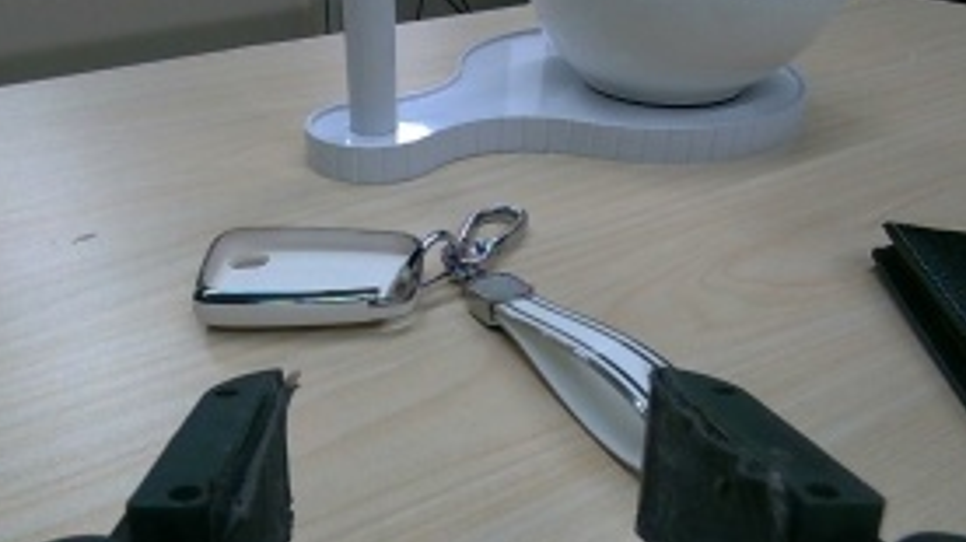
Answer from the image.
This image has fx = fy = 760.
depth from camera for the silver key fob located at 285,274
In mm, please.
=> Around 227 millimetres.
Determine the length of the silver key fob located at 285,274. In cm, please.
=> Around 6.5 centimetres.
